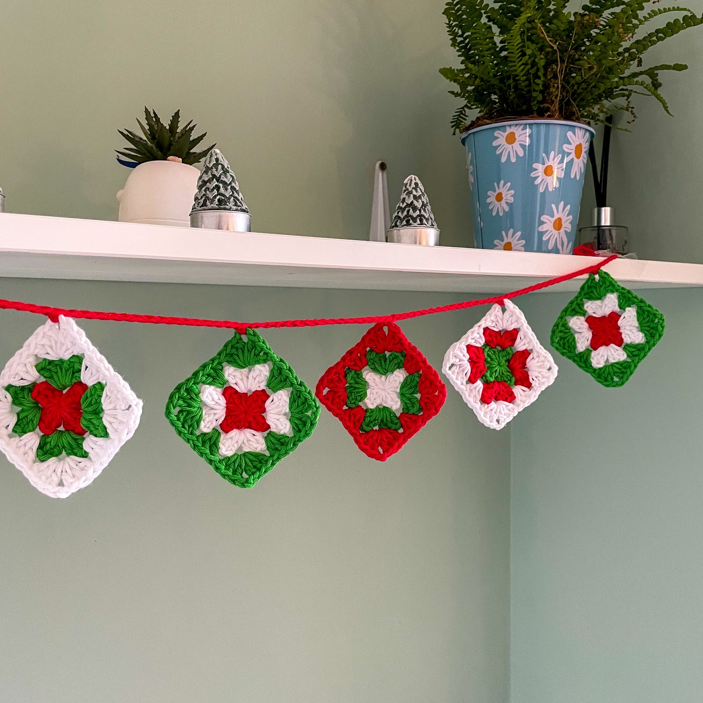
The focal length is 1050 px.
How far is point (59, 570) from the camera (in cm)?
82.9
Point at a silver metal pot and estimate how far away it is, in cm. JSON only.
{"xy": [221, 220], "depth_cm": 66.1}
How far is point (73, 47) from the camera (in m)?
0.80
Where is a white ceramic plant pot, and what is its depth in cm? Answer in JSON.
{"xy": [159, 194], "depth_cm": 71.5}
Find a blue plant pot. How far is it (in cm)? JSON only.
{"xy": [527, 183], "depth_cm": 81.5}
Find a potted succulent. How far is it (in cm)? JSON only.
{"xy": [160, 172], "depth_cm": 72.1}
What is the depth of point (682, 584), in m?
0.89
